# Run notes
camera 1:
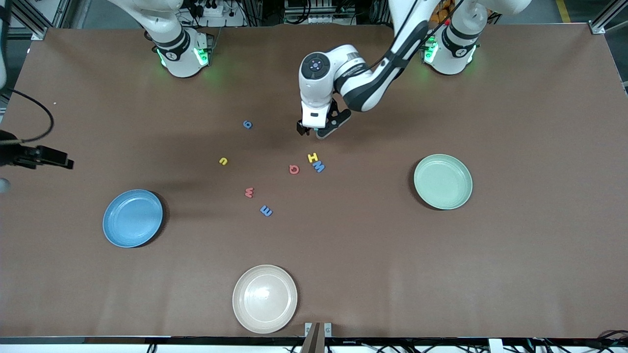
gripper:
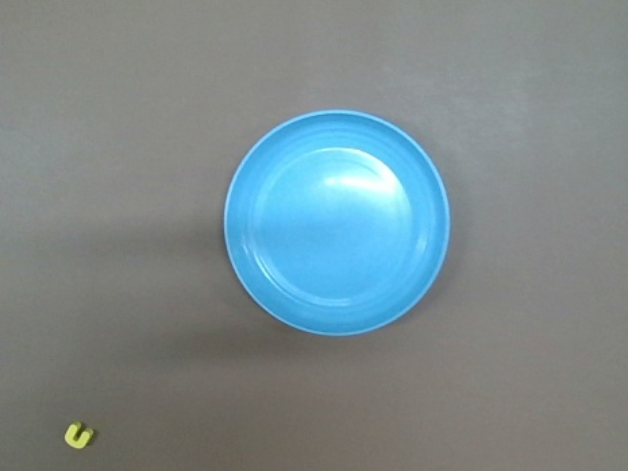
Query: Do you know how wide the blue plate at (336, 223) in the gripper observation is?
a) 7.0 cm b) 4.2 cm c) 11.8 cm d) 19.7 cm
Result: d) 19.7 cm
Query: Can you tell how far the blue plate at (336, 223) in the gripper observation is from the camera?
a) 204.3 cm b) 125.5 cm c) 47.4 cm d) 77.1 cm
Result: c) 47.4 cm
